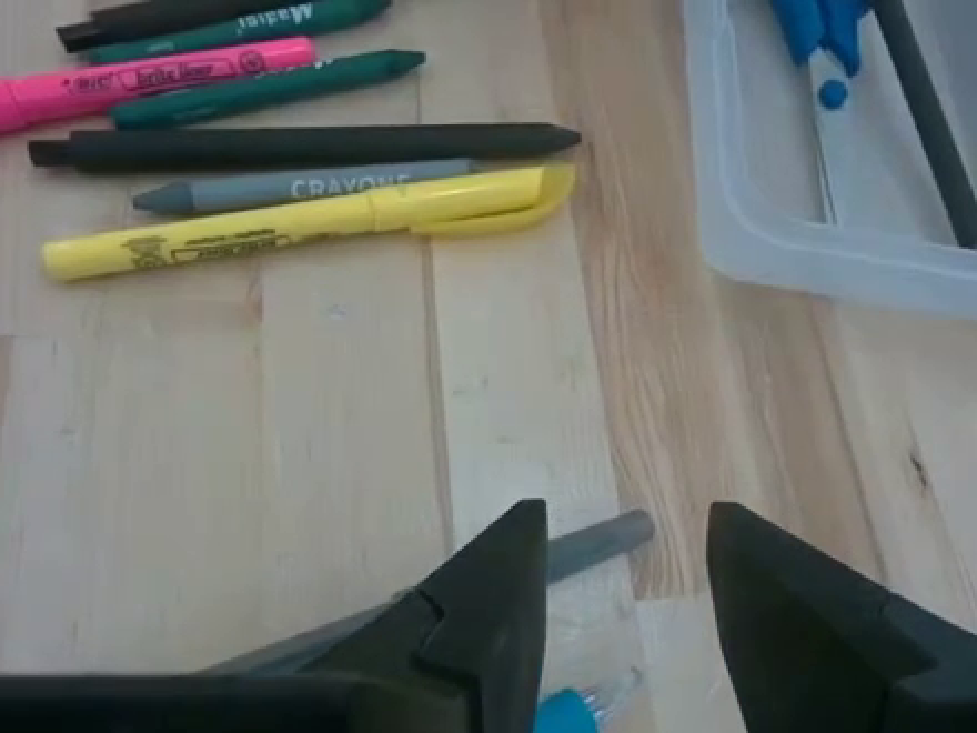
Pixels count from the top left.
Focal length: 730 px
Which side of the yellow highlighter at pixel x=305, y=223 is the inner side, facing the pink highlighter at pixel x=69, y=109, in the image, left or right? Left
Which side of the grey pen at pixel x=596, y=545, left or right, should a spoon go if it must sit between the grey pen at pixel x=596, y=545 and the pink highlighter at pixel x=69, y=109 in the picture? Left
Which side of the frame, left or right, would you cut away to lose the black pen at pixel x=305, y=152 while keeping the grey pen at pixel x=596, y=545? Left
